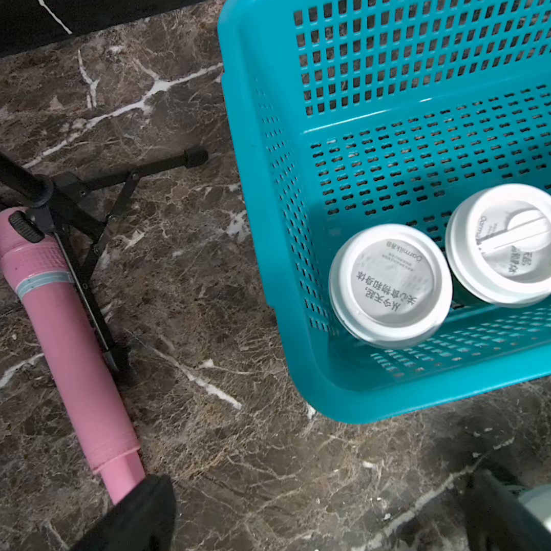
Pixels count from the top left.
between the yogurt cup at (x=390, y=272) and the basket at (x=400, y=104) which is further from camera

the basket

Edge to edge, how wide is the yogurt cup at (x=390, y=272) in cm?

about 7.0 cm

